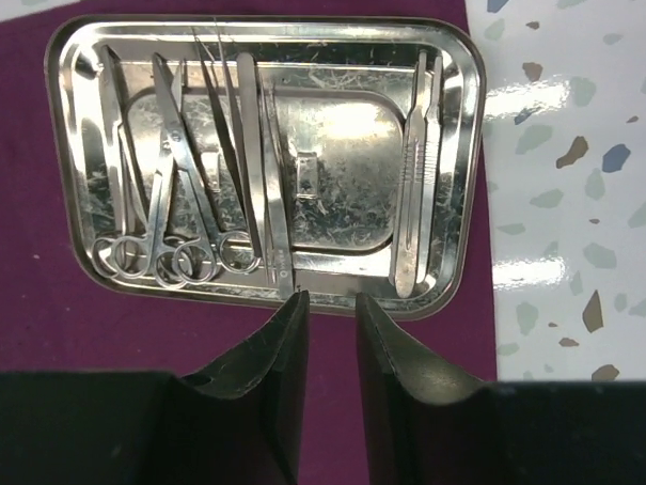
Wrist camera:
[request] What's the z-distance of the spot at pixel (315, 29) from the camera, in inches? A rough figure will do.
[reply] Estimated at 9 inches.
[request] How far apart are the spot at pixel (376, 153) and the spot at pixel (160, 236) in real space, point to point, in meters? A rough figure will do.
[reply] I get 0.14 meters.
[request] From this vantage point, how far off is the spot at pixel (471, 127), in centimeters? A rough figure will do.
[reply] 22 centimeters or so.
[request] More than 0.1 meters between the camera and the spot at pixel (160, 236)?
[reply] yes
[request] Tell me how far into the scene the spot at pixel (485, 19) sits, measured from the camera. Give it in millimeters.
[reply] The spot at pixel (485, 19) sits about 213 millimeters away.
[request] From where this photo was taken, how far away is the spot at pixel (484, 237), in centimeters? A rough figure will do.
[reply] Its depth is about 24 centimeters.
